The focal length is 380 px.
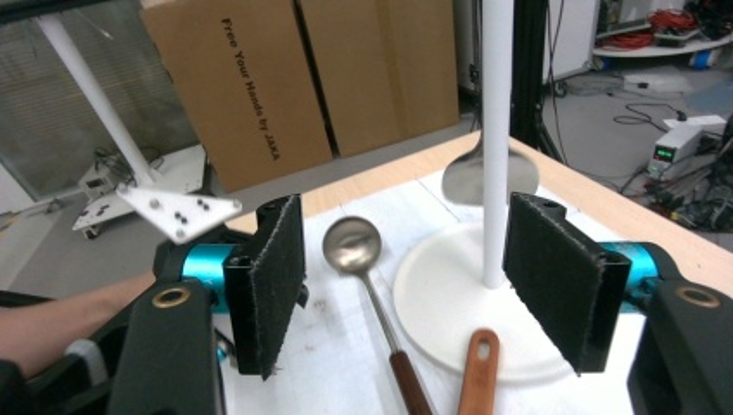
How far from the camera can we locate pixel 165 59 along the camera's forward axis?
1646 millimetres

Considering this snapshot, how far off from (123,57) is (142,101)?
0.264 meters

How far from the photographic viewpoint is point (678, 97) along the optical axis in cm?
198.2

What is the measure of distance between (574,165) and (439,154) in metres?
1.314

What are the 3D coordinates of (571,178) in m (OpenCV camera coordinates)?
(0.296, -0.041, 0.537)

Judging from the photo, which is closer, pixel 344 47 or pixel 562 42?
pixel 344 47

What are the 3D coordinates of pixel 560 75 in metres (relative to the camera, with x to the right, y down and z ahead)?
(1.168, -0.792, 2.231)

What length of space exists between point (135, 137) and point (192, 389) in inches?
113.88

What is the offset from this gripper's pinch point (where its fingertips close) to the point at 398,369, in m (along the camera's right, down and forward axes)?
(0.018, 0.127, 0.200)

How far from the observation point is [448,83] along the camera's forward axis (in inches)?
82.50

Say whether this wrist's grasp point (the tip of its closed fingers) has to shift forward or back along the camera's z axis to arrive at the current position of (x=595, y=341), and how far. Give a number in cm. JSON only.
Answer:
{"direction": "back", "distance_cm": 3.9}

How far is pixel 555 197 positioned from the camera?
1.605 ft

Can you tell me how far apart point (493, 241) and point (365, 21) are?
1711 mm

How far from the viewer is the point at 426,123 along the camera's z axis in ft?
7.152

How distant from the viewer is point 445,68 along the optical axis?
6.692ft

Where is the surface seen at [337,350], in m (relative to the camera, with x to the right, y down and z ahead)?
(-0.027, 0.140, 0.367)

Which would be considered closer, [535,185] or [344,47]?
[535,185]

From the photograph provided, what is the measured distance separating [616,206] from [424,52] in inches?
66.44

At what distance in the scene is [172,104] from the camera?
95.78 inches

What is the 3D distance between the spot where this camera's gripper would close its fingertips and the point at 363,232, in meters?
0.332

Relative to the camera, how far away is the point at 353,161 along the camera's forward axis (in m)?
2.086

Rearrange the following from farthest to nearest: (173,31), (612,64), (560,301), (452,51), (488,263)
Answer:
(612,64) → (452,51) → (173,31) → (488,263) → (560,301)

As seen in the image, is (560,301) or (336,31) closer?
(560,301)

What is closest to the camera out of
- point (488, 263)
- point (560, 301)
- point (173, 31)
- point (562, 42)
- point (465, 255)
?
point (560, 301)

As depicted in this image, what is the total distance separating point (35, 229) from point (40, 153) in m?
0.502

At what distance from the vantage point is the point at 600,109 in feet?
6.739

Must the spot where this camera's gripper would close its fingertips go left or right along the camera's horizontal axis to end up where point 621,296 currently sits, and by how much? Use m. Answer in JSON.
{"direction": "right", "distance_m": 0.039}
